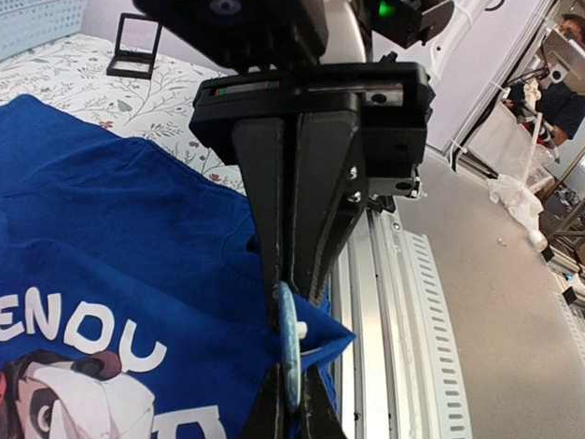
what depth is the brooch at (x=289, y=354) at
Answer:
approx. 81 mm
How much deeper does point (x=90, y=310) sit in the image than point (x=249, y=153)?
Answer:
approx. 39 mm
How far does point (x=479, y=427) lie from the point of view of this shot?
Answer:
approx. 202 mm
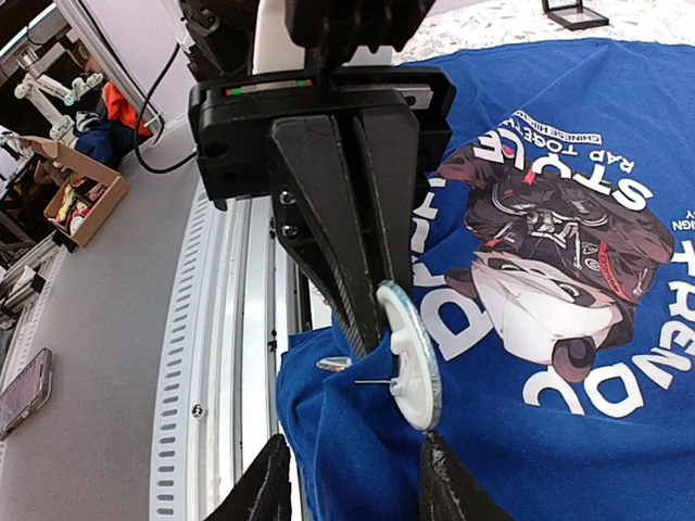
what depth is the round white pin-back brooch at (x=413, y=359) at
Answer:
approx. 88 mm
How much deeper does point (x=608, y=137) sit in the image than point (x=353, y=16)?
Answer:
approx. 168 mm
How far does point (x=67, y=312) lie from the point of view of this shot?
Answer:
approx. 403 mm
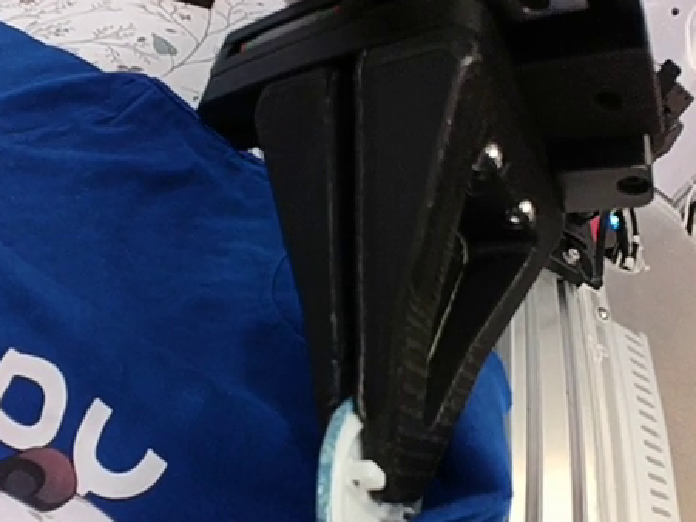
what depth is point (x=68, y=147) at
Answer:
approx. 224 mm
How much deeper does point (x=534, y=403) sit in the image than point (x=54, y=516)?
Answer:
approx. 129 mm
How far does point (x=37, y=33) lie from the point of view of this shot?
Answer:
approx. 288 mm
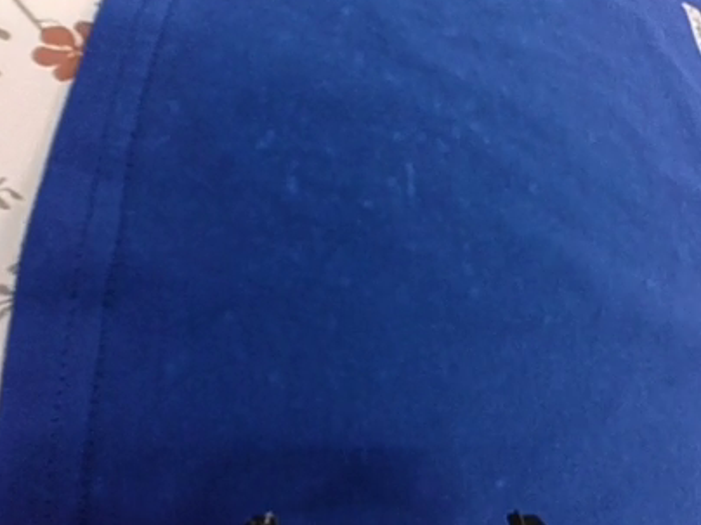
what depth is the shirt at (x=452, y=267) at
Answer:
approx. 131 mm
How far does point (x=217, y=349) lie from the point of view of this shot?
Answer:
approx. 109 mm
